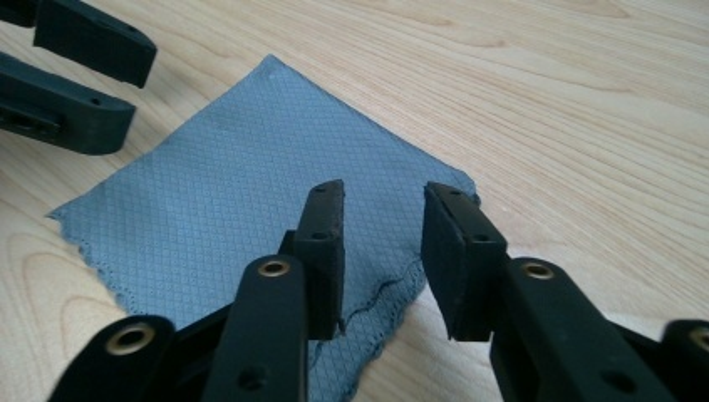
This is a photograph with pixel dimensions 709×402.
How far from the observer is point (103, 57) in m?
0.153

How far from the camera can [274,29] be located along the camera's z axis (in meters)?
0.215

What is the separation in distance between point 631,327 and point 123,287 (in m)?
0.175

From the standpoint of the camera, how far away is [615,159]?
154 millimetres

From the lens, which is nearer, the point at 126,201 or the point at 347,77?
the point at 126,201

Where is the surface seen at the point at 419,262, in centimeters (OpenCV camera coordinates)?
(2.4, 2.2, 13.2)

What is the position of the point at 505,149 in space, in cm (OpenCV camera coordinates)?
(6.6, -2.2, 15.9)

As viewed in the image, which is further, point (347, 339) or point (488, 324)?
point (347, 339)

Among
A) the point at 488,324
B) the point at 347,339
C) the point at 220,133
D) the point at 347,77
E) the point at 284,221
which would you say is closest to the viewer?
the point at 488,324

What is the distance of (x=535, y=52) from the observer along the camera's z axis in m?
0.192

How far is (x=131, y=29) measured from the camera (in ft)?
0.502

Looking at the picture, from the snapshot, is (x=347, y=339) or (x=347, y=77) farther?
(x=347, y=77)

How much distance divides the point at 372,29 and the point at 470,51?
57mm

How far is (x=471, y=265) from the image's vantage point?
0.071m

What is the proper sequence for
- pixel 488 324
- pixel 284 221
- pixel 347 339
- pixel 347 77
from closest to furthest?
1. pixel 488 324
2. pixel 347 339
3. pixel 284 221
4. pixel 347 77

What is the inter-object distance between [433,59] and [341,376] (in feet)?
0.524

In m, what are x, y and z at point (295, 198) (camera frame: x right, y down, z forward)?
(-0.024, -0.001, 0.148)

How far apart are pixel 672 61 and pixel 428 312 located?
185 millimetres

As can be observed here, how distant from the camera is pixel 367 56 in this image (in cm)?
19.7

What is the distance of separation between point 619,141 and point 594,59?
56mm

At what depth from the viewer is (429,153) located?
16.1cm

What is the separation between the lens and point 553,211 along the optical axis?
0.467ft

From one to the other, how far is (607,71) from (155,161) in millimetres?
221
